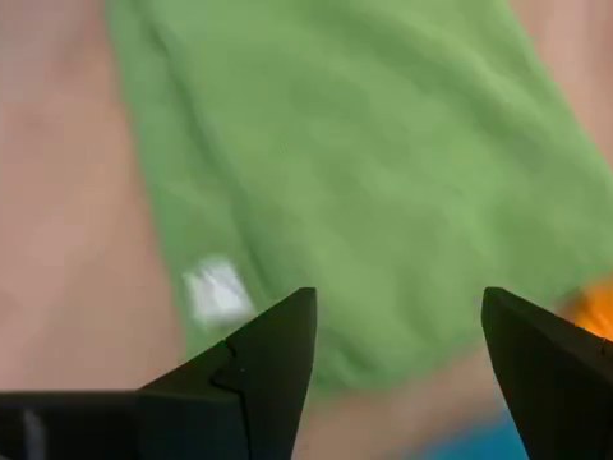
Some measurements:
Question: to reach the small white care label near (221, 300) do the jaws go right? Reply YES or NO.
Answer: NO

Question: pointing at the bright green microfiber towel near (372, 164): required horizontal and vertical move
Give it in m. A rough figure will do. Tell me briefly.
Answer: Just 0.01 metres left and 0.02 metres up.

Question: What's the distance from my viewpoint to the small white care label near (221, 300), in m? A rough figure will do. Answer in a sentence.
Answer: That's 0.15 metres.

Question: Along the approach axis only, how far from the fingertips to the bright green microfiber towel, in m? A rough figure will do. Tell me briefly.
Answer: Roughly 0.09 metres ahead of the tips.

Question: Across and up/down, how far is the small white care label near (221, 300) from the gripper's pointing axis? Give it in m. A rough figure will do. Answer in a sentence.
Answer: Move the gripper 0.06 metres left and 0.02 metres down.

